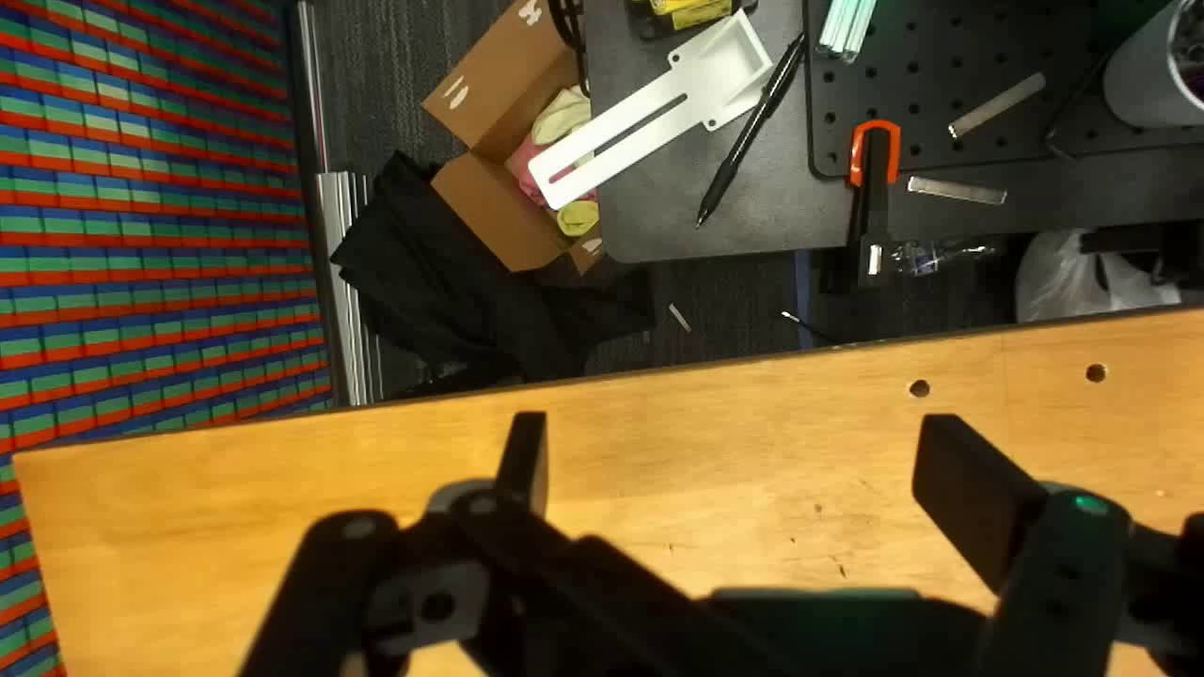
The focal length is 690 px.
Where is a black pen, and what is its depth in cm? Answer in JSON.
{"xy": [775, 87], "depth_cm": 45.2}
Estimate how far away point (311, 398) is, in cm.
128.1
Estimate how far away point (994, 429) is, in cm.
34.3
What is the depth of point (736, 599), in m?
0.096
